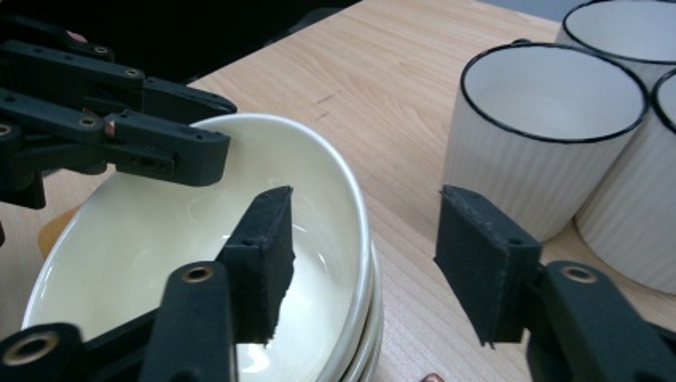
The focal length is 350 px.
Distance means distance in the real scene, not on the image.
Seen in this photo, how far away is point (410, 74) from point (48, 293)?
1.135 feet

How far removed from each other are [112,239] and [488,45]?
0.404 meters

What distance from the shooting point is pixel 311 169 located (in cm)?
13.2

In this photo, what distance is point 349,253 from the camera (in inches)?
5.75

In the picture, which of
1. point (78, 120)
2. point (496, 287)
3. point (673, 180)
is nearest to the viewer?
point (496, 287)

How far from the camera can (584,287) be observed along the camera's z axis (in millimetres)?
63

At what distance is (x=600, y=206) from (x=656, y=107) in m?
0.061

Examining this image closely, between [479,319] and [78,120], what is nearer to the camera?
[479,319]

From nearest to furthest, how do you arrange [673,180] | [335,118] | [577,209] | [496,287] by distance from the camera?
[496,287]
[673,180]
[577,209]
[335,118]

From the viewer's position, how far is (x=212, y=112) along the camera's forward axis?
0.523ft

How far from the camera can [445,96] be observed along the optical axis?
1.101 feet

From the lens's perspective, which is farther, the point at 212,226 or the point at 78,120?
the point at 212,226

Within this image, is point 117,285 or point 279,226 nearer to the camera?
point 279,226

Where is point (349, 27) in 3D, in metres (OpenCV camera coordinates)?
(0.017, -0.214, 0.453)

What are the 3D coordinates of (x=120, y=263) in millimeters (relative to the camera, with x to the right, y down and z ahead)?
(-87, 29, 138)

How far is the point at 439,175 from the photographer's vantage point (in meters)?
0.271

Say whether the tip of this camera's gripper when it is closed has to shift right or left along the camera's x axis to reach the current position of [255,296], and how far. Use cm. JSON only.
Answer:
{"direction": "left", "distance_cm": 2.5}

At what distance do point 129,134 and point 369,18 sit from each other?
1.367ft

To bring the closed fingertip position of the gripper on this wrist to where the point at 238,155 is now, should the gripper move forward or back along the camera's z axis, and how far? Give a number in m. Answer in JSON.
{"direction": "forward", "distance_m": 0.033}

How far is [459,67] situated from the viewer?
14.38 inches

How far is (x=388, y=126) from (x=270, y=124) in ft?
0.695

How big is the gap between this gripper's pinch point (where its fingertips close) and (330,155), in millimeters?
26

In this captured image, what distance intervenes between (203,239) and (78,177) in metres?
0.235

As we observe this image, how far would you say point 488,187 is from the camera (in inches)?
7.49

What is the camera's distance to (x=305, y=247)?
173 mm

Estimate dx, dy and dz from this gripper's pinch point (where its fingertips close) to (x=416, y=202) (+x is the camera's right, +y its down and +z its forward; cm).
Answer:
(5.0, 0.2, 14.3)

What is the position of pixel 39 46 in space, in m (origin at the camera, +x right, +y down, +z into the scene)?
(-0.127, -0.062, 0.147)
